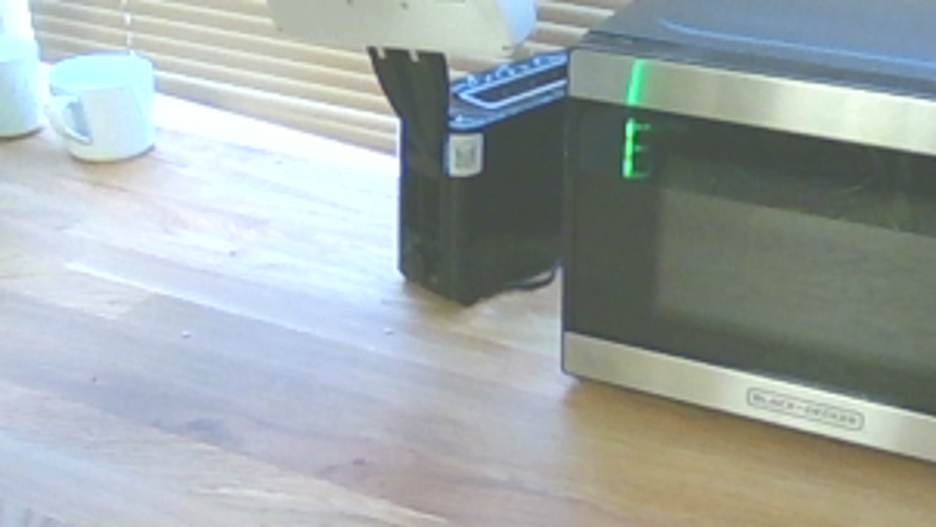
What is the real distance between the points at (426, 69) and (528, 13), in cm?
9.3
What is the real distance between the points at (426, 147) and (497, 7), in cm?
15.6
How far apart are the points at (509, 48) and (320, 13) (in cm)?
14.5
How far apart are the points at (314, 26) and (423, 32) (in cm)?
9.0
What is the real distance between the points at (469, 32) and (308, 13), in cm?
12.8
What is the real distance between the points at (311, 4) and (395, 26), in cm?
6.6
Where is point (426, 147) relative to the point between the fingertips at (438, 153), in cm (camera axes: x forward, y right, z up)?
-1.4, -0.8, 0.2
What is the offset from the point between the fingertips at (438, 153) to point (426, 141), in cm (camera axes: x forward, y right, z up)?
-1.8, -0.7, 0.6
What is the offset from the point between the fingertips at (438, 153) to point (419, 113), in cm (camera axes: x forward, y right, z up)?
-3.5, -1.0, 2.3
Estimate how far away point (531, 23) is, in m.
0.780
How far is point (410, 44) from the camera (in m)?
0.813
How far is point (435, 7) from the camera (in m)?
0.781
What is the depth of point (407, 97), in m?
0.857
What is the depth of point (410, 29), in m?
0.803
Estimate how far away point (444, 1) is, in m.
0.774
